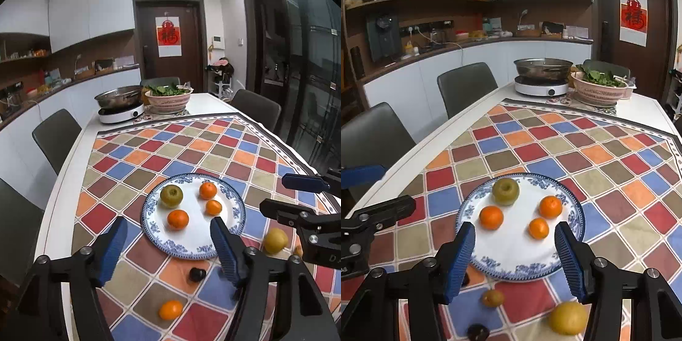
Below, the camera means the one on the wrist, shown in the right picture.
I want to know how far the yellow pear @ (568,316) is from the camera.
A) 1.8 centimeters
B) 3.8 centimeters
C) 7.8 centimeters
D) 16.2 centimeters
D
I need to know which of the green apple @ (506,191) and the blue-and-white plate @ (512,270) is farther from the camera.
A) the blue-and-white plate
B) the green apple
B
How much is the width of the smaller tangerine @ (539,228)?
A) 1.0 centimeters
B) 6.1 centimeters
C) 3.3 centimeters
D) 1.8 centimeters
C
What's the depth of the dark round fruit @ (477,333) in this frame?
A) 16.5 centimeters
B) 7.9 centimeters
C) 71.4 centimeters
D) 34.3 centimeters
A
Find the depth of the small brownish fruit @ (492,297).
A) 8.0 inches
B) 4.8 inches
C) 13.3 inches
A
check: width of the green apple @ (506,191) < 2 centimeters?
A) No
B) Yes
A
